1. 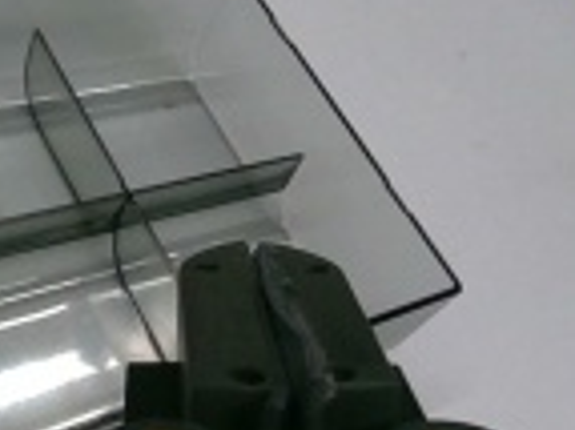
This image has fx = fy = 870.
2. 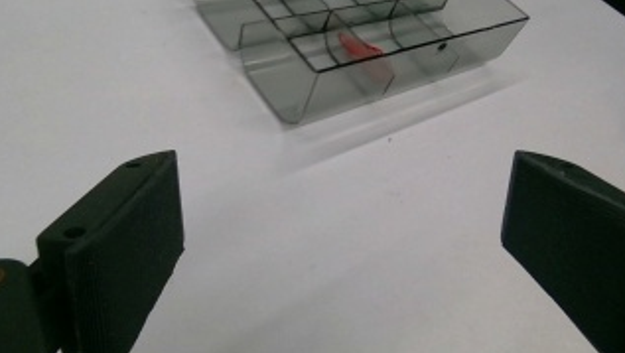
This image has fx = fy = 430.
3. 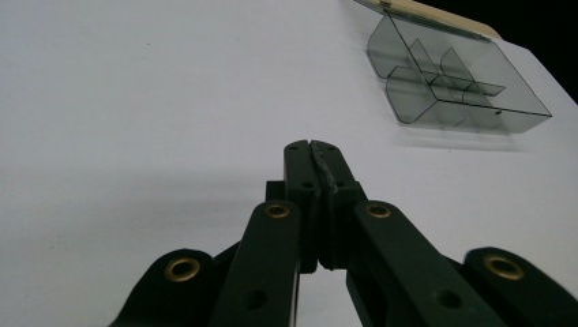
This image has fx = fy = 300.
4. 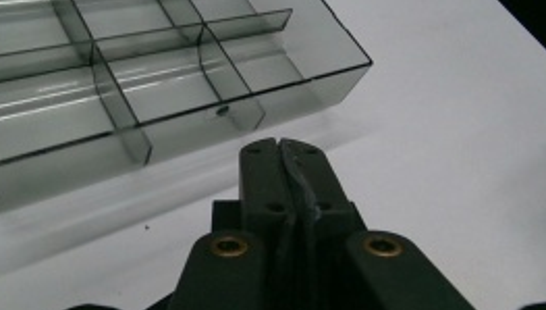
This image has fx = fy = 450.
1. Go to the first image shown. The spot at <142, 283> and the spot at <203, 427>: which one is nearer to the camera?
spot at <203, 427>
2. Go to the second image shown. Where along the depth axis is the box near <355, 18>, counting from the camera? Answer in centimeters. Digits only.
27.4
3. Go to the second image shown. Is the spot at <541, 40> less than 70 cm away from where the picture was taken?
Yep
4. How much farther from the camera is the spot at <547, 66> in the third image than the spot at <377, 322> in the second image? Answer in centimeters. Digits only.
45.6
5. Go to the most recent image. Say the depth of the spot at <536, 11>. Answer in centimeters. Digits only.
46.6
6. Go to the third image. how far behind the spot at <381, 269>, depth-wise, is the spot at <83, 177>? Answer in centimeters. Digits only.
10.1
